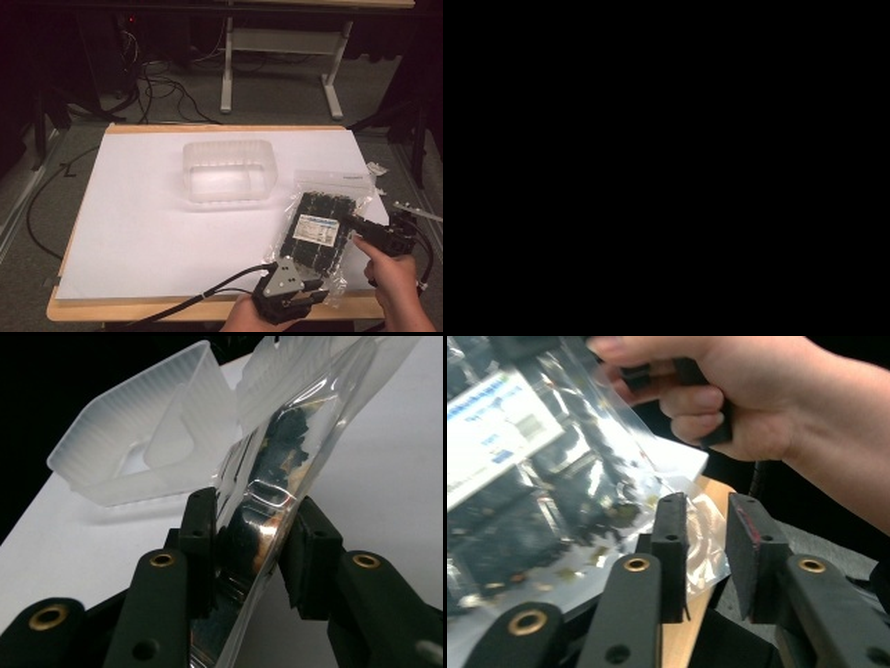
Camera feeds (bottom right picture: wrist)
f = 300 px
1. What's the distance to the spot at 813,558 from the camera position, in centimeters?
7.1
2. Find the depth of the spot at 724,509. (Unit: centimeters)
32.8
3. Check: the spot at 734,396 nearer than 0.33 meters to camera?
yes
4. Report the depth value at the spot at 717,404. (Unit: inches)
6.9
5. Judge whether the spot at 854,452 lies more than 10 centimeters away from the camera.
yes
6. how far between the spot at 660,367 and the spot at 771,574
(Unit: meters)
0.155
